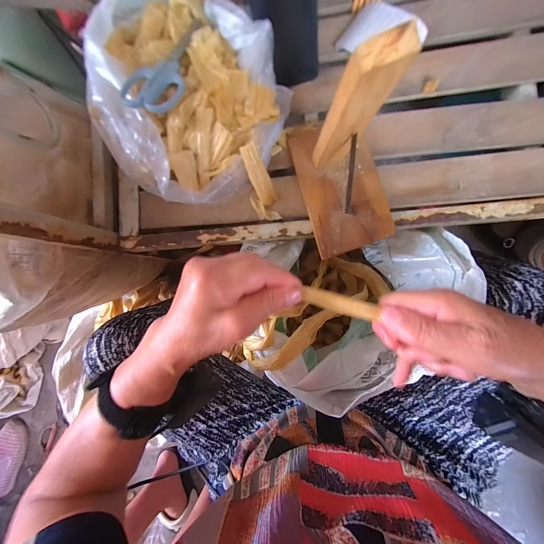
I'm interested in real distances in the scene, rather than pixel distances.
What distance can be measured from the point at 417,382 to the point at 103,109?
522mm

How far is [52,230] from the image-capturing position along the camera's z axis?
0.263 metres

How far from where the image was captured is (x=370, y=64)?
150 mm

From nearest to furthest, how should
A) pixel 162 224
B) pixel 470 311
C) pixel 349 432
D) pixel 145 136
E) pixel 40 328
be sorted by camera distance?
pixel 470 311
pixel 145 136
pixel 349 432
pixel 162 224
pixel 40 328

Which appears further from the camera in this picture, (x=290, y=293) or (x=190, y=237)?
(x=190, y=237)

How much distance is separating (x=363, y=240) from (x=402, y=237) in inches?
4.04

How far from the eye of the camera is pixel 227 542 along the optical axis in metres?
0.184

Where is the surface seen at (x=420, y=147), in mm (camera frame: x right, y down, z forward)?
(203, -170, 322)

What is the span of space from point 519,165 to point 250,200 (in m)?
0.357

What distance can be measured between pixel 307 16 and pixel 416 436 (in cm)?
54.4

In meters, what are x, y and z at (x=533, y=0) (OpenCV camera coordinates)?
(0.342, -0.355, 0.309)

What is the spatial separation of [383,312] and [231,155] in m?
0.250

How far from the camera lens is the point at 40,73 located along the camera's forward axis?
0.534m

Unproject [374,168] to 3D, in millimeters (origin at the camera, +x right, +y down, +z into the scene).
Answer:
(137, -137, 314)

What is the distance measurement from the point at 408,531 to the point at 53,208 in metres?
0.496

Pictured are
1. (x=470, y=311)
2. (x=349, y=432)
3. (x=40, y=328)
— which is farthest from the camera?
(x=40, y=328)

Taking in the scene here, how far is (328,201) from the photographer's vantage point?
12.54 inches

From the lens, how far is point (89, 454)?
0.628ft

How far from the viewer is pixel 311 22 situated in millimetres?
288

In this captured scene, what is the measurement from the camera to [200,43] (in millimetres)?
284

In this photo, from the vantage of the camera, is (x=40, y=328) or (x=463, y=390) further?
(x=40, y=328)

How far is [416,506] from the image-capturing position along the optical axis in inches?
7.92

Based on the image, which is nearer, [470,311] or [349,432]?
[470,311]
